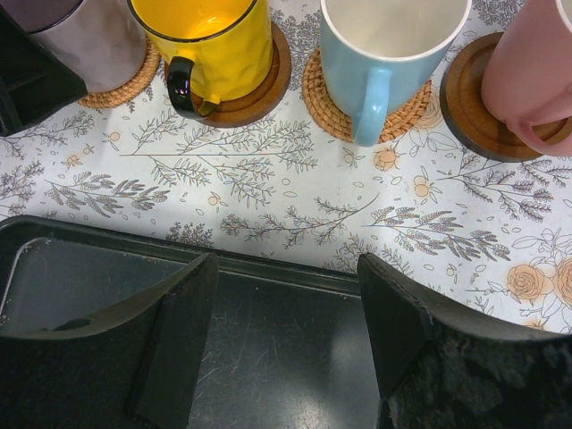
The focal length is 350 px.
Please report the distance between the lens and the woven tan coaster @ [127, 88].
30.4 cm
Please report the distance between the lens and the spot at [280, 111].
29.8 cm
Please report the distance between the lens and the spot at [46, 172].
30.1 cm
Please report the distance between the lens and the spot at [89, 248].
28.7 cm
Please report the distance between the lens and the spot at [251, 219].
28.5 cm
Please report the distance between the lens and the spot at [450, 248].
27.2 cm
